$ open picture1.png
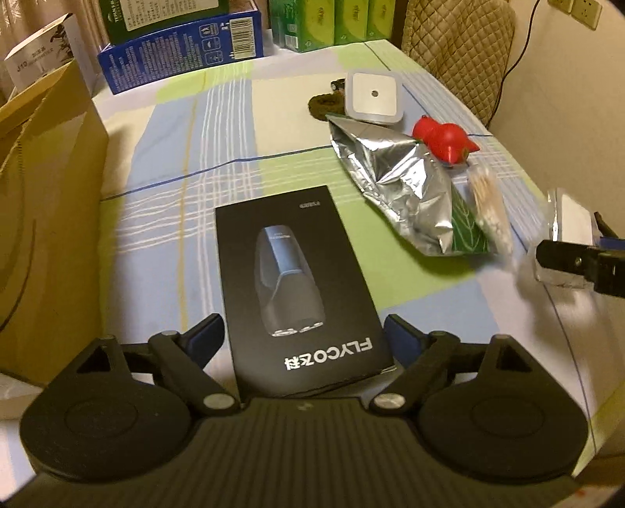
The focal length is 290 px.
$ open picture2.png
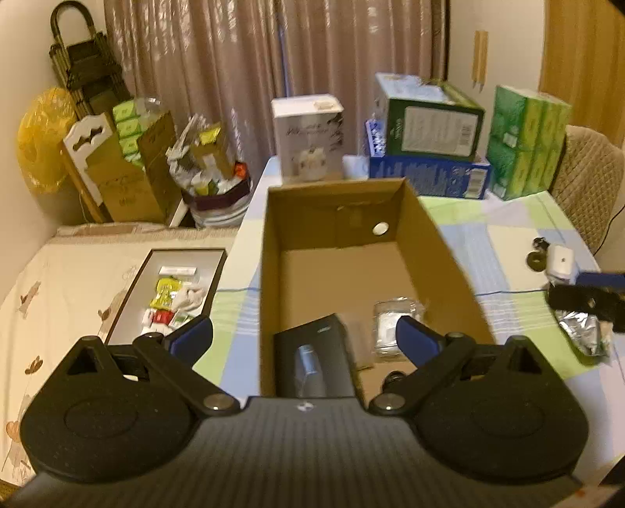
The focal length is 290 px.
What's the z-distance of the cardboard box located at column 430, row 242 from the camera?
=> 35.3 centimeters
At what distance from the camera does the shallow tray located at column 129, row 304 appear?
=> 65.8 centimeters
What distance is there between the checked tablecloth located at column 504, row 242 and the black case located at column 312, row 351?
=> 45.0 centimeters
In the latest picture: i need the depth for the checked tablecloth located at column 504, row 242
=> 48.2 centimeters
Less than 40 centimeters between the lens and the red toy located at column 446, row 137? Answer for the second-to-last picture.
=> Yes
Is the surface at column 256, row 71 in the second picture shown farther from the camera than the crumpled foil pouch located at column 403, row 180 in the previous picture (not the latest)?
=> Yes
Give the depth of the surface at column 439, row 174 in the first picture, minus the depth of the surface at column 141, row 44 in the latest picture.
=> -99.3 centimeters
